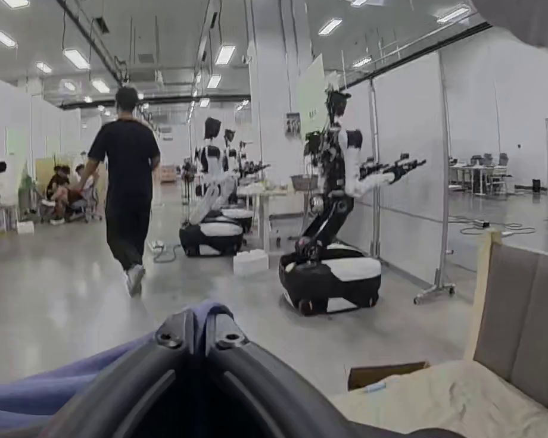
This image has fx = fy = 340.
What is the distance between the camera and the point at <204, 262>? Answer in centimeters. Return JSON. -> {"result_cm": 365.0}
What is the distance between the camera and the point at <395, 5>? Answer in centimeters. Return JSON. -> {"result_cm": 726.0}
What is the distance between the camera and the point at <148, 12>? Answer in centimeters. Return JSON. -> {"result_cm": 694.9}
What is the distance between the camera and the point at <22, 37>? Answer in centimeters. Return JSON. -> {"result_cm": 576.1}
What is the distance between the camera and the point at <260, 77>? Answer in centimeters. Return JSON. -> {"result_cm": 575.7}
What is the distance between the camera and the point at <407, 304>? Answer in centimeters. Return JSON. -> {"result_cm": 242.9}
